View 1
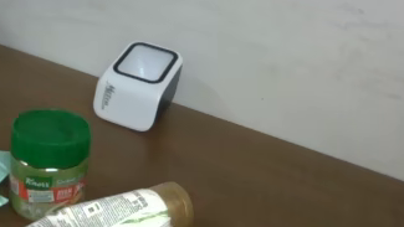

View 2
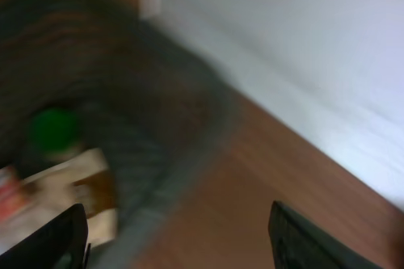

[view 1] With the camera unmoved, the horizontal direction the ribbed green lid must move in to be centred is right.
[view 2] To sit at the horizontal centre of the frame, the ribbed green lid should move right.
